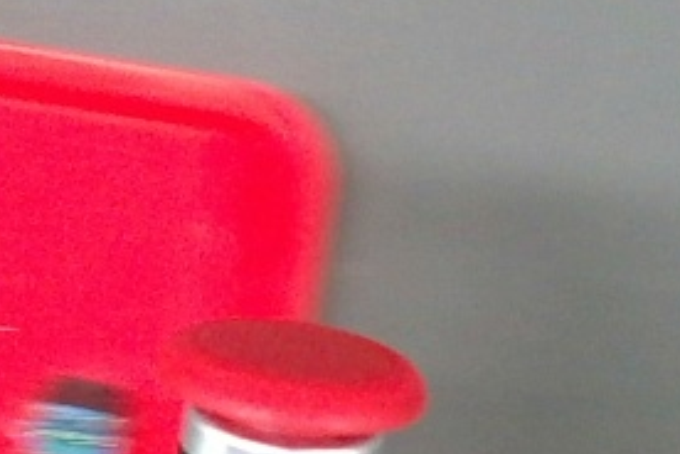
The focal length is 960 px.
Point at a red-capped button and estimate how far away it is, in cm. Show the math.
Pixel: (284, 381)
Edge pixels: (168, 381), (422, 381)
Size in pixels = 422 - 168 = 254 px
Actual size ≈ 4.2 cm
Depth = focal length × actual size / size in pixels = 960 × 4.2 / 254 = 15.9 cm
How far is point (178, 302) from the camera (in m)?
0.400
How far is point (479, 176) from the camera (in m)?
0.384
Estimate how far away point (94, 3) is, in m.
0.365
